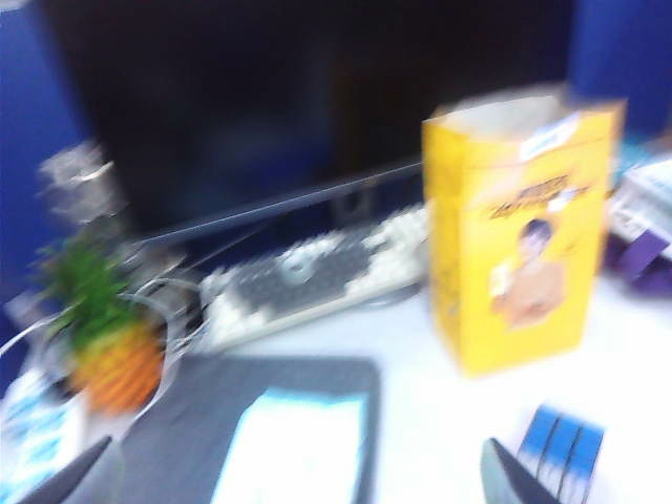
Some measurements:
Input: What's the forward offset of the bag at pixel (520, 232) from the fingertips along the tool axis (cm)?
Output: Roughly 35.6 cm.
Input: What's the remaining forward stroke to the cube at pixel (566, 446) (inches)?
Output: 8.5 in.
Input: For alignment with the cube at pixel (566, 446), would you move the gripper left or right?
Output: That's right.
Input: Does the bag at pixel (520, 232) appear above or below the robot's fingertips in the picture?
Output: In the picture, the bag at pixel (520, 232) is above the robot's fingertips.
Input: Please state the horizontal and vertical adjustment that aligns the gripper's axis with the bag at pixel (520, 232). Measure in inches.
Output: Shift 7.0 in to the right and 5.1 in down.
